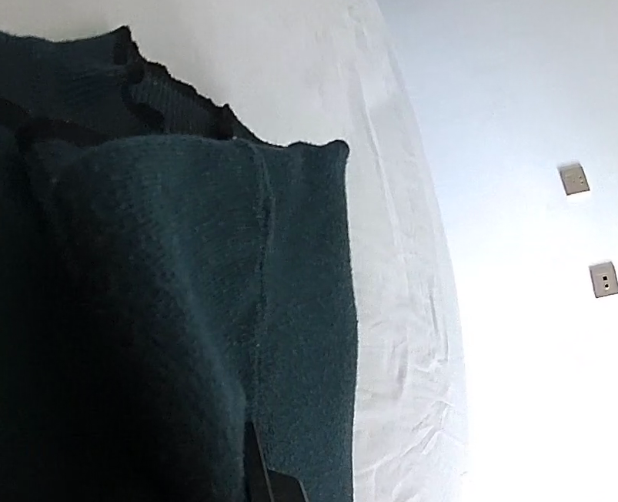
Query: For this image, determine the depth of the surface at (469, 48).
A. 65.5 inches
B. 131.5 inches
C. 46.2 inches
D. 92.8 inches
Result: A
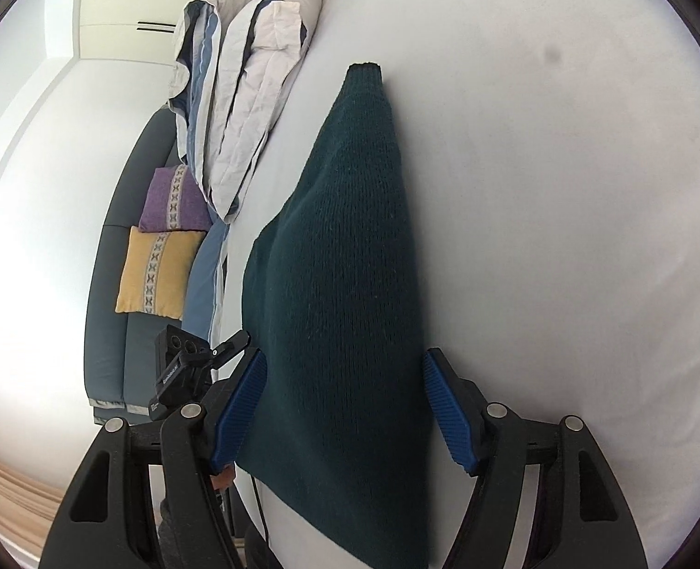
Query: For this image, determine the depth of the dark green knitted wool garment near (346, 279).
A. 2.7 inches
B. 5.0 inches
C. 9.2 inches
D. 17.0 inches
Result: B
